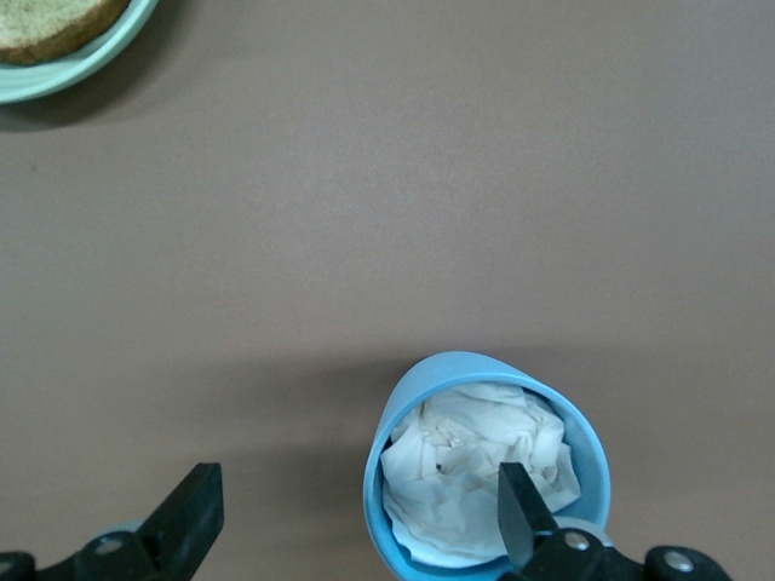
Relative to the gripper, the light blue cup at column 402, row 402 is on the right.
For the jaws to point directly at the light blue cup at column 402, row 402, the camera frame direction is up.
